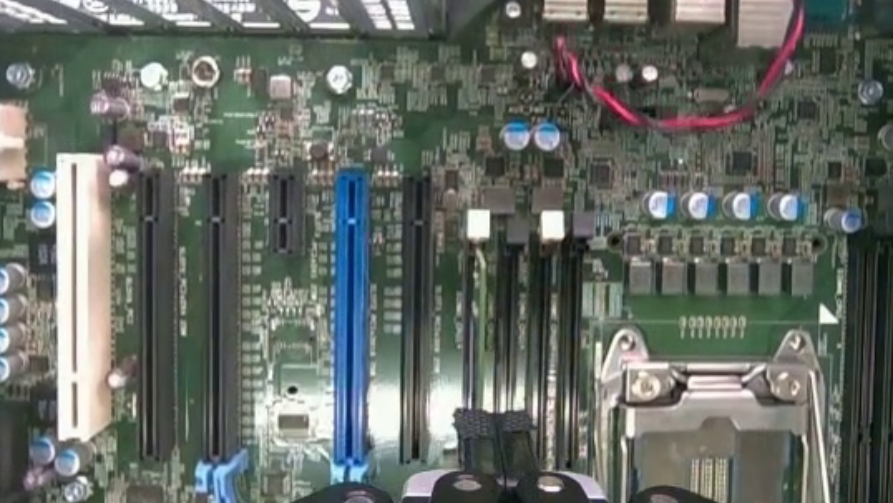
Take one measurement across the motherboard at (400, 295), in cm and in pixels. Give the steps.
Real size: about 26.9 cm
Edges: (26, 307), (849, 281)
Apparent size = sqrt((849 - 26)^2 + (307 - 281)^2) = 823 px
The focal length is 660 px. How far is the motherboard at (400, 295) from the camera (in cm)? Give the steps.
Depth = focal length * real size / apparent size = 660 * 26.9 / 823 = 21.6 cm
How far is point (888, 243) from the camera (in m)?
0.200
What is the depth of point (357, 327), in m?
0.205
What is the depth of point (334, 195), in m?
0.210
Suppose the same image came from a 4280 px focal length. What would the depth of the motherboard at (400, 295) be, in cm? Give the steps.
Depth = focal length * real size / apparent size = 4280 * 26.9 / 823 = 139.9 cm
